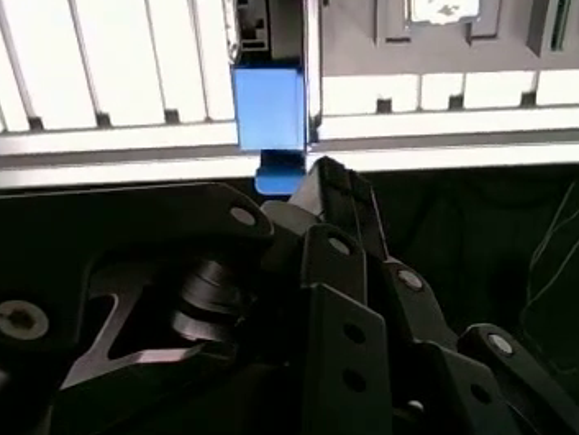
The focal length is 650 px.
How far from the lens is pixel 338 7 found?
1.080 feet

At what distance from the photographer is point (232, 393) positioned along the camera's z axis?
0.083m

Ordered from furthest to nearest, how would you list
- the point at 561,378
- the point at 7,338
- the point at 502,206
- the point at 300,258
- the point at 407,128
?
the point at 561,378, the point at 502,206, the point at 407,128, the point at 300,258, the point at 7,338

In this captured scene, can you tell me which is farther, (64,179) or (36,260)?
(64,179)

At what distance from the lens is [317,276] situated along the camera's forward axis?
10.9cm

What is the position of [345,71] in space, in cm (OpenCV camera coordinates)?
(3.0, -7.7, 34.9)

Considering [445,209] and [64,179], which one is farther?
[445,209]

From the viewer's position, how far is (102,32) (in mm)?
347

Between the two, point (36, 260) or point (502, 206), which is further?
point (502, 206)

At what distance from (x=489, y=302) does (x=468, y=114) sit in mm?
1213

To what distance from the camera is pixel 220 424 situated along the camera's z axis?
0.254 feet

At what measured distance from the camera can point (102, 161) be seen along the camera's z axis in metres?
0.386

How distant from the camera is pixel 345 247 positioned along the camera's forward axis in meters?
0.125

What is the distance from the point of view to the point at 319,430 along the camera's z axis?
2.85 inches

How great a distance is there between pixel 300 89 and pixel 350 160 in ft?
0.629

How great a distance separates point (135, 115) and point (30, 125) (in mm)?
63

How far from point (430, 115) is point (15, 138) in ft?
0.786

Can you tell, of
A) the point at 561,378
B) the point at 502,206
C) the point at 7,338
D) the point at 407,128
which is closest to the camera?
the point at 7,338

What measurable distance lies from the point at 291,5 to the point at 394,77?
181mm

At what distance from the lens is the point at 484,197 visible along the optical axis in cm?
135.3

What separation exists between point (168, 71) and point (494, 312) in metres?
1.311

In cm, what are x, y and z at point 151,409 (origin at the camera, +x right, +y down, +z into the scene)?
(-1.6, 2.3, 7.6)

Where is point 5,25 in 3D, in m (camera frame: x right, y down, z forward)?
(-0.150, -0.102, 0.345)
